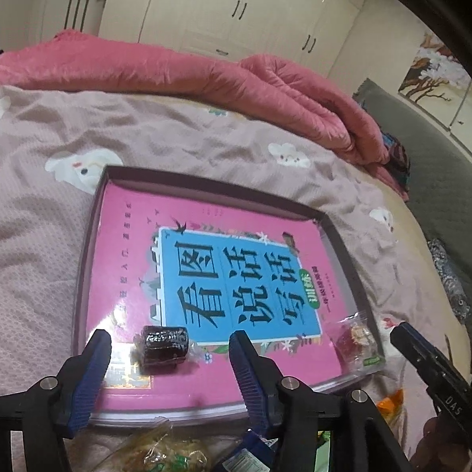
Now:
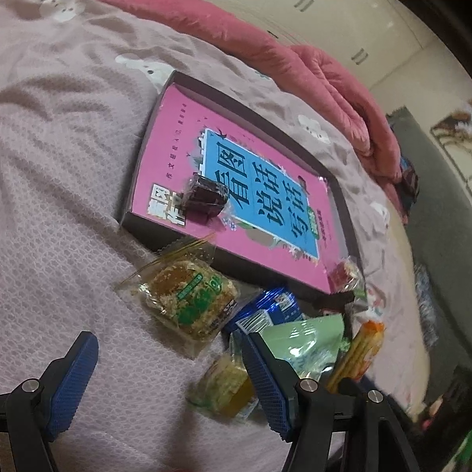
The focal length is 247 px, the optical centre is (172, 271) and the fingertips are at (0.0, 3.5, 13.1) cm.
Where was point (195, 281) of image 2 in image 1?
[157, 468]
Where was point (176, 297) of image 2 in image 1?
out of view
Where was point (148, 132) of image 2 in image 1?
[87, 275]
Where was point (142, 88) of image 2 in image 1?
[72, 209]
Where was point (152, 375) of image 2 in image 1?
out of view
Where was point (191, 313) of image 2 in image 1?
out of view
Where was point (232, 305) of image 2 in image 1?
out of view
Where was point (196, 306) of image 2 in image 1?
out of view
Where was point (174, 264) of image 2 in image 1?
[136, 449]
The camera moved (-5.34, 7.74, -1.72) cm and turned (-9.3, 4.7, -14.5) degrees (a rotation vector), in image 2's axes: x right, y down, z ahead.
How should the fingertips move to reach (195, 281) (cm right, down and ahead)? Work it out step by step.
In image 1: (157, 468)
Lens distortion: too large to triangulate
Depth ≈ 13.7 cm
Right of the camera = (x - centre x) * depth / focal length = (195 - 172) * 13.7 / 247 = 1.3 cm
Down from the camera = (y - centre y) * depth / focal length = (281 - 271) * 13.7 / 247 = 0.6 cm
From the fingertips = (right, down, depth) - fingertips = (1.3, 0.6, 13.7) - (0.0, 3.5, 13.1) = (1.3, -2.9, 0.6) cm
Between the fingers? no
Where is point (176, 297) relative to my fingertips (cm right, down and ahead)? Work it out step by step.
In image 1: out of view, so can't triangulate
Depth ≈ 13.8 cm
Right of the camera = (x - centre x) * depth / focal length = (176 - 172) * 13.8 / 247 = 0.2 cm
Down from the camera = (y - centre y) * depth / focal length = (297 - 271) * 13.8 / 247 = 1.5 cm
From the fingertips = (right, down, depth) - fingertips = (0.2, 1.5, 13.8) - (0.0, 3.5, 13.1) = (0.2, -2.0, 0.7) cm
Between the fingers? maybe
